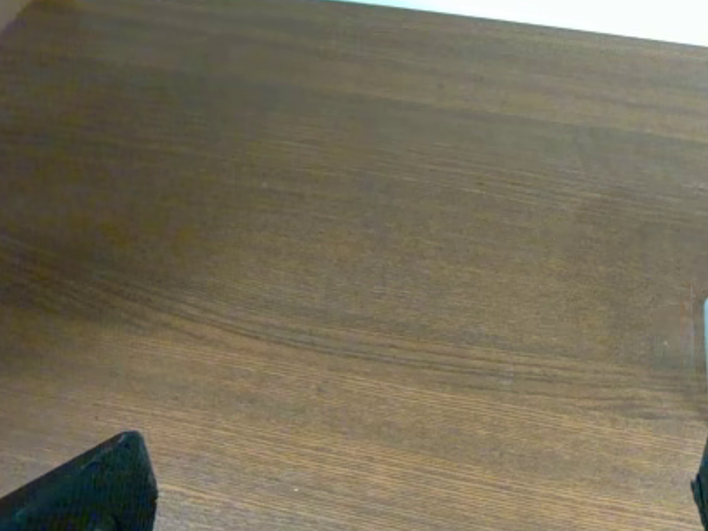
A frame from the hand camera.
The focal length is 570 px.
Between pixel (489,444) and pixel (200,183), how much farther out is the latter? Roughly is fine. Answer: 14 centimetres
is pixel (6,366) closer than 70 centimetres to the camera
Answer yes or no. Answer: Yes
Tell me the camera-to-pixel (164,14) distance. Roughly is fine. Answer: 64 centimetres
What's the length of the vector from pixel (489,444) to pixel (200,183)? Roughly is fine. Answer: 32 centimetres
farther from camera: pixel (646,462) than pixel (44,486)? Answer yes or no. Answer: Yes
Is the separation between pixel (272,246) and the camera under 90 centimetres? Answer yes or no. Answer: Yes
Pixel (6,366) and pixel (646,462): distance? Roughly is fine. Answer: 44 centimetres
